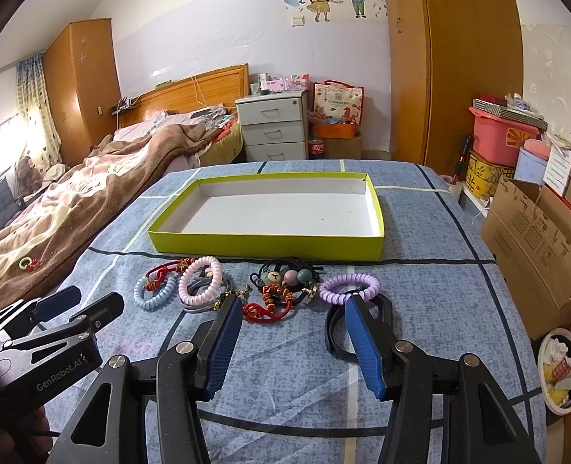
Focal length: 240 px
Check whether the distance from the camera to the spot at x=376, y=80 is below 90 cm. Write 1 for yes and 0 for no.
0
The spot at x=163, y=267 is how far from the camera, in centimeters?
~24.2 cm
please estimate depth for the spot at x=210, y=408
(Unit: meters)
~0.131 m
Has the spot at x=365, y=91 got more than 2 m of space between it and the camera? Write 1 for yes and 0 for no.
0
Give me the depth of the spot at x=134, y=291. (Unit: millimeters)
~223 mm
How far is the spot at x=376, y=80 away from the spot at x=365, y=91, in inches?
~5.2 in
